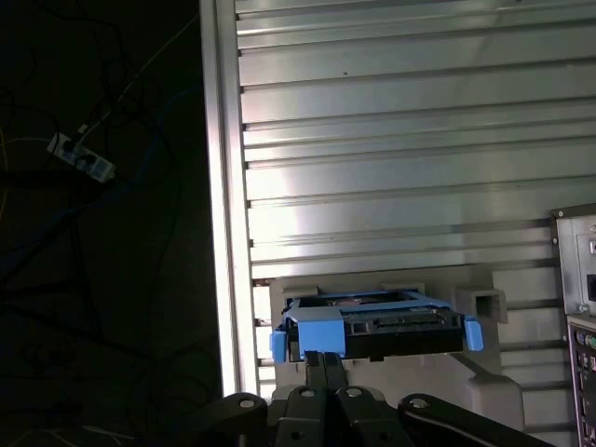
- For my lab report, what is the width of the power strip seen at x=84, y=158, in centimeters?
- Roughly 7.6 cm.
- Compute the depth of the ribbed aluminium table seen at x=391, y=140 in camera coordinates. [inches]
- Depth: 14.6 in.
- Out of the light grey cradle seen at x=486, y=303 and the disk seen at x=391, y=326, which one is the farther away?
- I'd go with the light grey cradle.
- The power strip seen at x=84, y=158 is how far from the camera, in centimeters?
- Roughly 120.5 cm.
